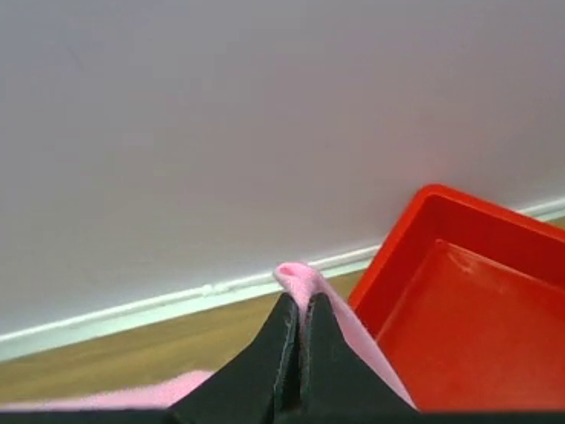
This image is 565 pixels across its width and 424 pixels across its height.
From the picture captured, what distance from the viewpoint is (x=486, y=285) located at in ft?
1.962

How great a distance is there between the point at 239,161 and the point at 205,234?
112 millimetres

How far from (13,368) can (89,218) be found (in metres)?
0.244

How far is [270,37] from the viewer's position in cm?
44.3

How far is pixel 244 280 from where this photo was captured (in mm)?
685

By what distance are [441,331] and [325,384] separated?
527mm

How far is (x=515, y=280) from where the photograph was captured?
1.944 ft

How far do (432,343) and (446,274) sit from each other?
7.8 cm

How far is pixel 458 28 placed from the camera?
0.453 m

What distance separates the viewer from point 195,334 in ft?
2.175

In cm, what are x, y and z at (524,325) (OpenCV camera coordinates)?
(23.5, 11.0, 56.5)

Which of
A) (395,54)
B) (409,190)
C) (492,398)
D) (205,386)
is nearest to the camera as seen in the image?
(205,386)

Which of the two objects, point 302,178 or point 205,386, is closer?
point 205,386

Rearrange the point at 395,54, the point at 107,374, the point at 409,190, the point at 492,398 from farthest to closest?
the point at 107,374 > the point at 409,190 > the point at 492,398 > the point at 395,54

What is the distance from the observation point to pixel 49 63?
443 millimetres

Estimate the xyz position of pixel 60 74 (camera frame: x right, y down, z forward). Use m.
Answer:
(-0.160, -0.100, 0.451)

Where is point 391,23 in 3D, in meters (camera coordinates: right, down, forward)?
(0.081, -0.140, 0.445)

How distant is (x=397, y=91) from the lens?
0.499 metres

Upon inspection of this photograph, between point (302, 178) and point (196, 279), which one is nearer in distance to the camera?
point (302, 178)

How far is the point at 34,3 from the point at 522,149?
17.21 inches

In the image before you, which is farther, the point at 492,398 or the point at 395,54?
the point at 492,398

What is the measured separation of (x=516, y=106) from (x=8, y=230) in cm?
48.4

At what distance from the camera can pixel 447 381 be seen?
1.819 ft
